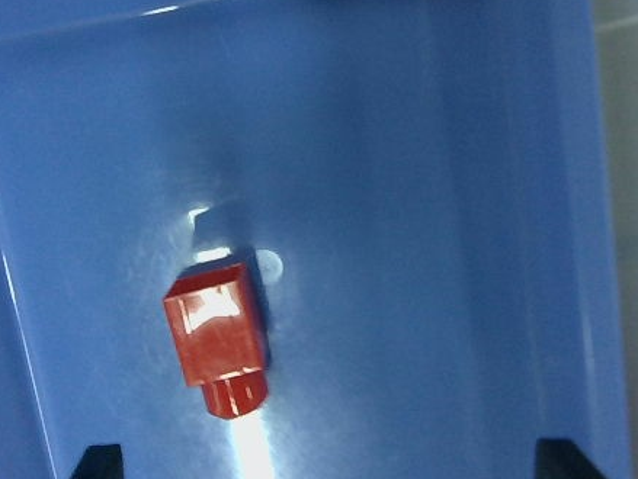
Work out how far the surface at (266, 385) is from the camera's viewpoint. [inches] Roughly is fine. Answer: It's 11 in away.
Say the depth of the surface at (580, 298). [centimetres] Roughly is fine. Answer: Roughly 26 cm from the viewpoint.
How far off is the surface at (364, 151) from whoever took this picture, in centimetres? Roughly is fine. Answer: Roughly 28 cm from the viewpoint.
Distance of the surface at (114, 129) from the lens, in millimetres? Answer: The depth is 268 mm.
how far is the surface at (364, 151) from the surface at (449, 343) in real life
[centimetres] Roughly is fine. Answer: Looks like 9 cm.
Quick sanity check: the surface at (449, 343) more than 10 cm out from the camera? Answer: yes
